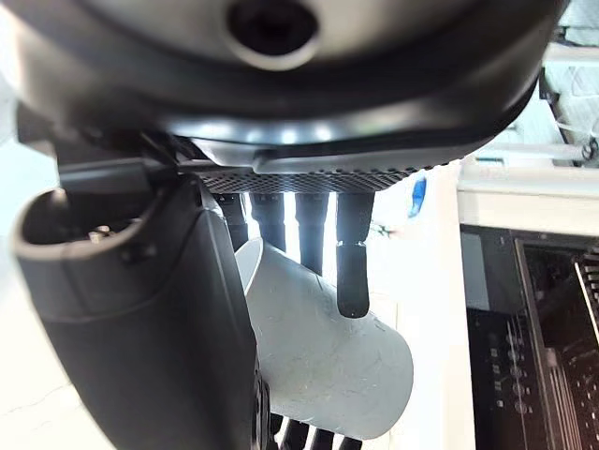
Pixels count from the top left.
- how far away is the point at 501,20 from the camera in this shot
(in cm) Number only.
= 4.0
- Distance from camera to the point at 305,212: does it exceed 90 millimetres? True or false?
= true
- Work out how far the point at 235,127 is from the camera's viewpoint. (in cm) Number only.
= 4.2
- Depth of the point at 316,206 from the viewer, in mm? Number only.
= 129
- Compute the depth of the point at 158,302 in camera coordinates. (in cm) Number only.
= 4.5
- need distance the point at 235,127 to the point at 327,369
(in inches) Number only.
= 4.5
